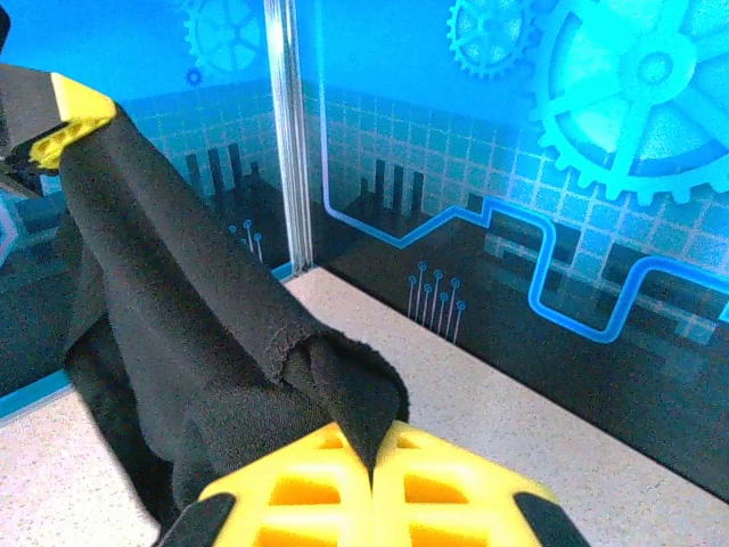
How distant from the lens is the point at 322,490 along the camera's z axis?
0.238ft

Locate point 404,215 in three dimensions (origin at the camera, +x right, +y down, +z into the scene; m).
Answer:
(0.069, -0.110, 0.794)

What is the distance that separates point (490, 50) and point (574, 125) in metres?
0.147

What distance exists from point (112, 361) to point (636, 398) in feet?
2.089

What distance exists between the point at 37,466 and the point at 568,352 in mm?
772

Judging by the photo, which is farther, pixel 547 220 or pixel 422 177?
pixel 422 177

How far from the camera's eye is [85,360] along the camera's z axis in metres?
0.322

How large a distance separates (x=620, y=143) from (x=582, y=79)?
0.085 meters

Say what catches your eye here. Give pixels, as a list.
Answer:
- t-shirt (171, 319)

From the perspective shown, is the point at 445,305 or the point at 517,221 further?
the point at 445,305

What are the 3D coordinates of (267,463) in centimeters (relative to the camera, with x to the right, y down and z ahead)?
(-1.6, 3.0, 7.2)

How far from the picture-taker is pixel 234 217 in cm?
90.5

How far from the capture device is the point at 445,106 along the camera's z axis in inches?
25.55

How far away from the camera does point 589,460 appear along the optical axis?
625 millimetres

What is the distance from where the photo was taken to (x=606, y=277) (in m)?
0.577

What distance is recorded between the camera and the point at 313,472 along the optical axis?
7.1cm

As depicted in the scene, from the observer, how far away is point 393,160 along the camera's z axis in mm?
762

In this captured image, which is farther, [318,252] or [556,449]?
[318,252]
